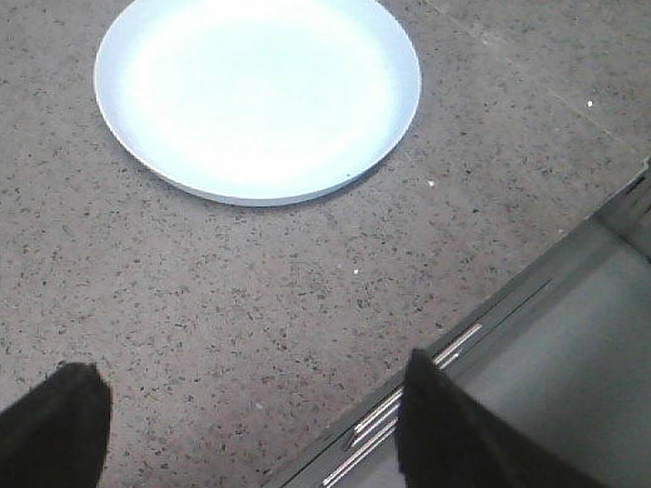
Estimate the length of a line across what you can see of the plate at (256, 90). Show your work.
Real size ≈ 17.8 cm
Edge pixels: (97, 101), (418, 101)
Size in the image = 418 - 97 = 321 px
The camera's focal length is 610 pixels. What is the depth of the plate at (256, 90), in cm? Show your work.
Depth = focal length · real size / size in the image = 610 · 17.8 / 321 = 33.8 cm
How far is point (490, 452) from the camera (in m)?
0.084
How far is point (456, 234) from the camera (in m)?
0.322
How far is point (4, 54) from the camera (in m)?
0.380
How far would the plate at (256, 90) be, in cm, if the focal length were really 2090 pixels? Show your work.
Depth = focal length · real size / size in the image = 2090 · 17.8 / 321 = 115.9 cm
